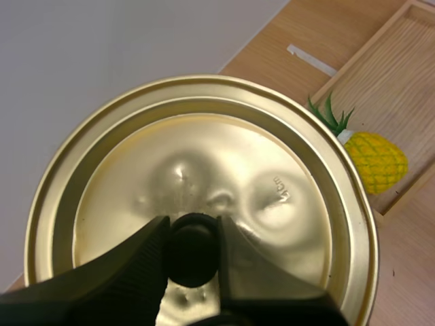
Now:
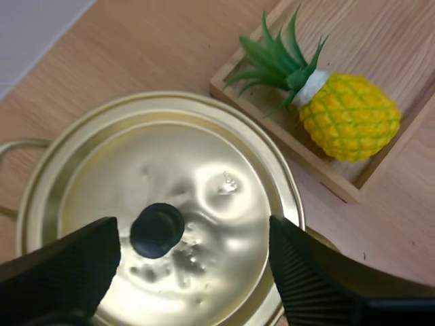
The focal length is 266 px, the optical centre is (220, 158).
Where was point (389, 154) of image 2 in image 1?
[410, 191]
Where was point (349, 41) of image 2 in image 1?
[380, 107]
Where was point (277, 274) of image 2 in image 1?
on the gripper
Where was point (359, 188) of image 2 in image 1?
[383, 214]
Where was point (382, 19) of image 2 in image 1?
[408, 90]
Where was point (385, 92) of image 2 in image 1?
[410, 144]
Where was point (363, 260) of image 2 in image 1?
[393, 276]
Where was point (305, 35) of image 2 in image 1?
[345, 104]
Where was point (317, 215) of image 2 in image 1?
hidden
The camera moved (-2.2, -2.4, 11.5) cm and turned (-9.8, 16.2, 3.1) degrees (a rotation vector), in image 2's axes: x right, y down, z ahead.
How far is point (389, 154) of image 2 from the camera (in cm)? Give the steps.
In image 1: (410, 191)
Lens distortion: small
With the camera's turn undone = (410, 191) rotated by (9.8, -16.2, -3.1) degrees = (313, 137)
Parallax in x = 313 - 389 = -76 px
Pixels from centre = 313 - 220 = 93 px
Depth = (focal length * move right - pixels from centre * move ahead) / parallax = (266 * (-2.2) - 93 * 11.5) / (-76) = (-585.2 - 1069.5) / (-76) = -1654.7 / (-76) = 21.8 cm
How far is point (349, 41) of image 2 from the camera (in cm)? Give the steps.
In image 1: (380, 107)
Lens distortion: small
With the camera's turn undone = (380, 107) rotated by (9.8, -16.2, -3.1) degrees = (291, 60)
Parallax in x = 291 - 349 = -58 px
Pixels from centre = 291 - 220 = 71 px
Depth = (focal length * move right - pixels from centre * move ahead) / parallax = (266 * (-2.2) - 71 * 11.5) / (-58) = (-585.2 - 816.5) / (-58) = -1401.7 / (-58) = 24.2 cm
